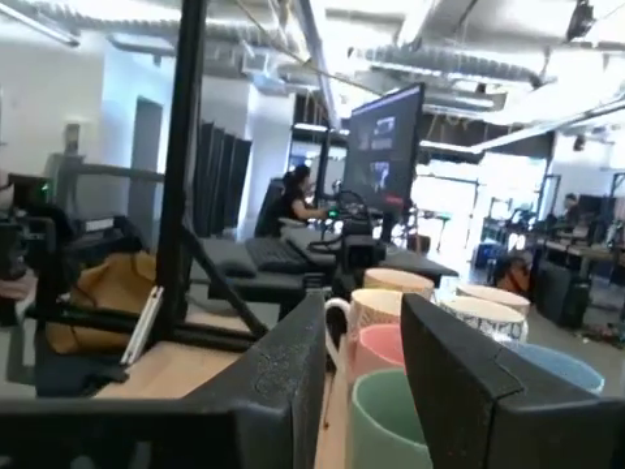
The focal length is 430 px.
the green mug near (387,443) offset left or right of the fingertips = Right 2 cm.
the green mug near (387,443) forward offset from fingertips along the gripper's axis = 6 cm.
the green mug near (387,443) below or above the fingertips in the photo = Below.
